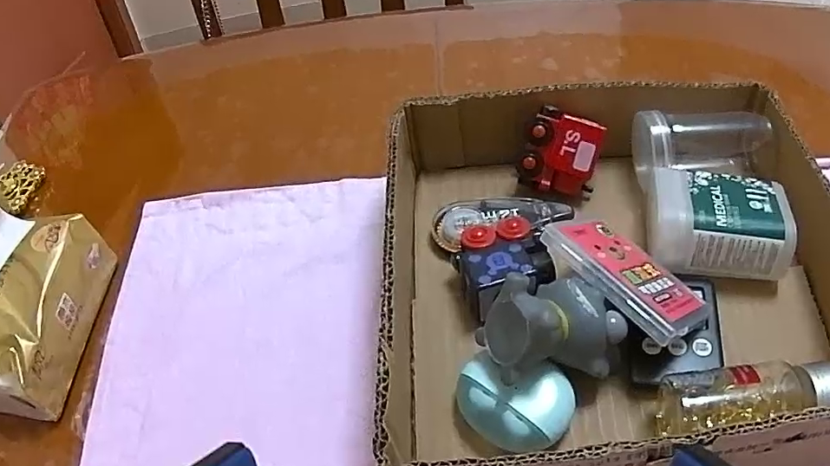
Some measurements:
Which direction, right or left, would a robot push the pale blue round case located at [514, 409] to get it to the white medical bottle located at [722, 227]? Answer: right
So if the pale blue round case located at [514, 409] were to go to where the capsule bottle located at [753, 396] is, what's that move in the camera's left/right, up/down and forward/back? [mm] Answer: 107 to the right / 8 up / 30 back
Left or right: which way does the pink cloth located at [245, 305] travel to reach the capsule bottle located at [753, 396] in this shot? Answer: right
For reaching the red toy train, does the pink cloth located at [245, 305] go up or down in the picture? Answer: up
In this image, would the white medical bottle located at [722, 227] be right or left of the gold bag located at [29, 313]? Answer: right
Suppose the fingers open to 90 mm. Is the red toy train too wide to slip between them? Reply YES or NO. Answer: NO
